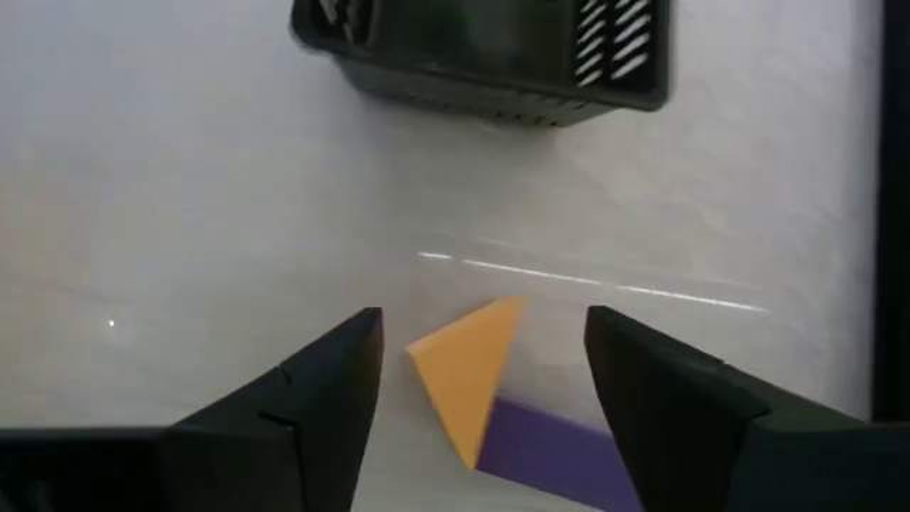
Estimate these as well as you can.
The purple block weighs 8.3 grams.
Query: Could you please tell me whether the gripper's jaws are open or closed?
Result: Open
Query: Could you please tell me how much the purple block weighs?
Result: 8.3 grams
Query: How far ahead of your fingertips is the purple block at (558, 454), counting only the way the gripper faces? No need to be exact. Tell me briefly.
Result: 37 millimetres more.
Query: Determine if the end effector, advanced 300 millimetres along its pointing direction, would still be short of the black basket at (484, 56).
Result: nope
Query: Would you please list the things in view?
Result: A dark basket, an orange triangular block, a purple block and two black gripper fingers are in view on a pale, shiny surface.
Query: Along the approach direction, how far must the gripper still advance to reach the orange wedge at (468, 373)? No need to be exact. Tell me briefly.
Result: 27 millimetres in the pointing direction.
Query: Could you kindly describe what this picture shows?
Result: A gripper's two black fingers are spread above a pale, glossy surface where an orange triangular piece touches a purple block, with a dark slotted basket further away.
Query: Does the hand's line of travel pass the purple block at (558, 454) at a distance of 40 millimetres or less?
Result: nope
